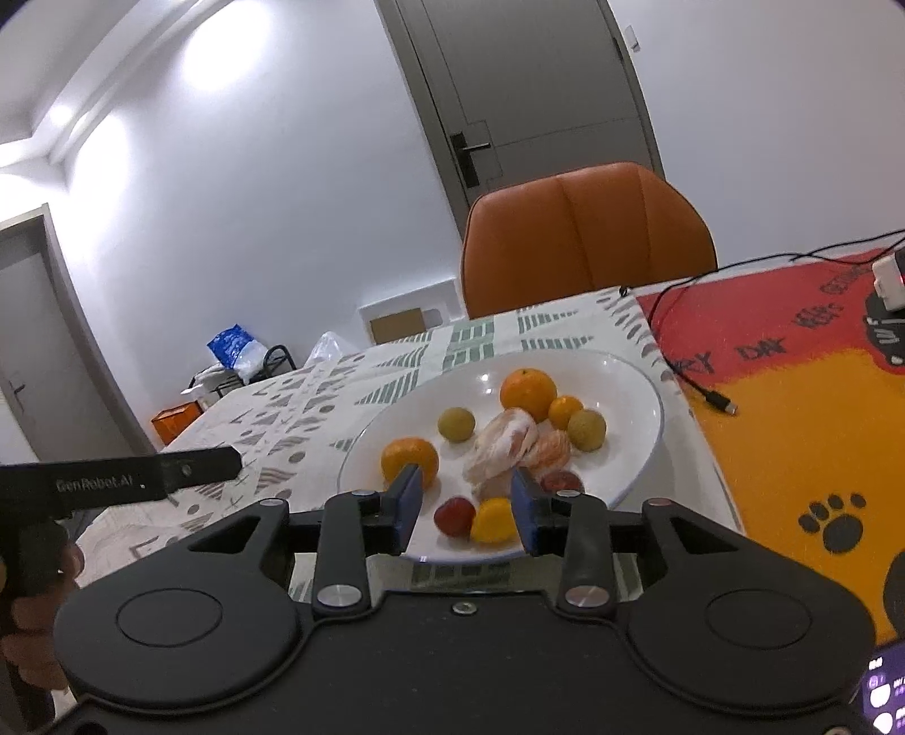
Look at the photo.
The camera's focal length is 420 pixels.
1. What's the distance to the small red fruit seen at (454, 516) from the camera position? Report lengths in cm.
Approx. 22.3 centimetres
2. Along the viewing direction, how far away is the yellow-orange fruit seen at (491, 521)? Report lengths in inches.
Approx. 8.4 inches
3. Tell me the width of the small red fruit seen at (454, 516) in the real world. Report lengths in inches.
Approx. 0.8 inches
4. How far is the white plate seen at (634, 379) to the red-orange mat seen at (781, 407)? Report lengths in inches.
Approx. 4.6 inches
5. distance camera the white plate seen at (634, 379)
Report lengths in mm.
Approx. 259 millimetres
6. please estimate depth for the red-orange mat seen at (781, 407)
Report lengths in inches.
Approx. 9.2 inches
